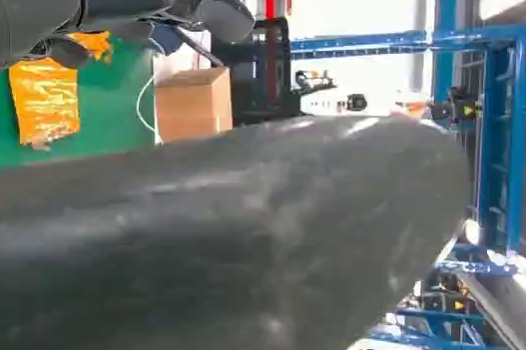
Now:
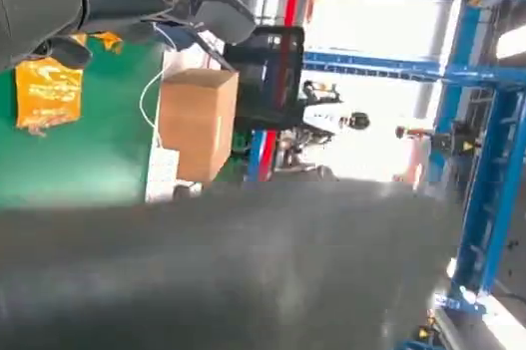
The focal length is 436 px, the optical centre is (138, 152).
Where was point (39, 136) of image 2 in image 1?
[43, 150]
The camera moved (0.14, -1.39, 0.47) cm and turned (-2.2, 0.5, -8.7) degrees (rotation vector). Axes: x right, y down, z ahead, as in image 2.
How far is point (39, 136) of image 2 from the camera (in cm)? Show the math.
In image 1: (43, 150)
Lens distortion: small
Without the rotation = (43, 150) rotated by (2.2, -0.5, 8.7) degrees = (42, 119)
Parallax in y = 119 - 136 = -17 px
Pixels from centre = 119 - 152 = -33 px
Depth = (focal length * move down - pixels from centre * move ahead) / parallax = (436 * (-1.39) - (-33) * 0.47) / (-17) = (-606.04 - (-15.51)) / (-17) = -590.53 / (-17) = 34.7 cm
